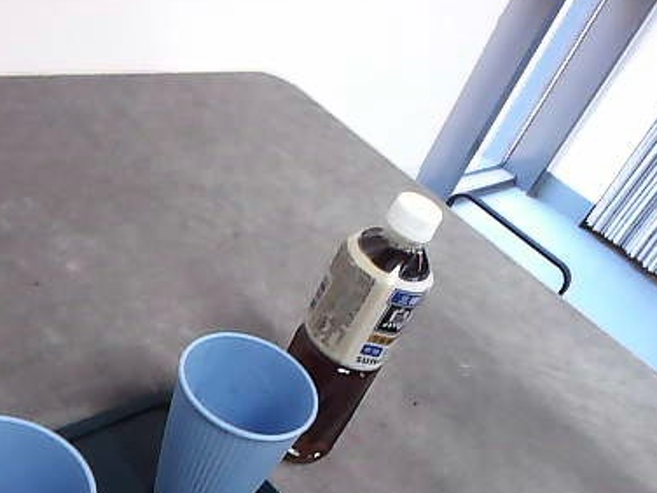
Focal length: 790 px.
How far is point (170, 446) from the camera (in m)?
0.466
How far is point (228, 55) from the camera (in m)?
1.061
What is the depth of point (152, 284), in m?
0.672
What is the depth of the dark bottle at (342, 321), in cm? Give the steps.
True size: about 6.1 cm
Edges: (311, 302), (389, 349)
Size in pixels = sqrt((389 - 311)^2 + (349 - 302)^2) = 91 px
Depth = focal length * true size / size in pixels = 790 * 6.1 / 91 = 53.0 cm
